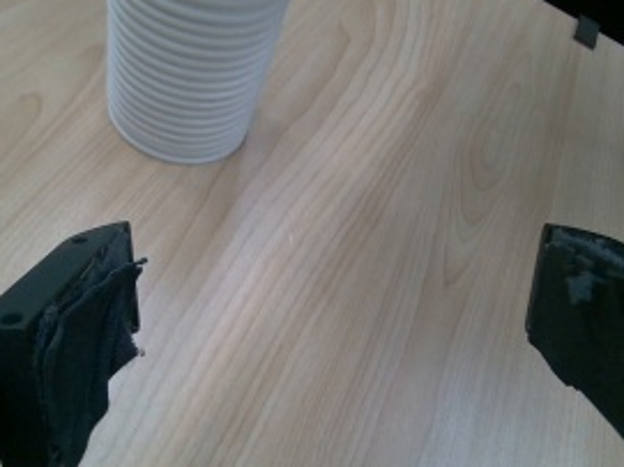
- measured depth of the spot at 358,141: 29.1 cm
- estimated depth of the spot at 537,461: 21.8 cm
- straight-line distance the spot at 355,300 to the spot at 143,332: 9.5 cm
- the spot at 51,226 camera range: 20.3 cm
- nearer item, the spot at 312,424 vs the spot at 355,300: The spot at 312,424
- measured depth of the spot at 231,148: 25.1 cm
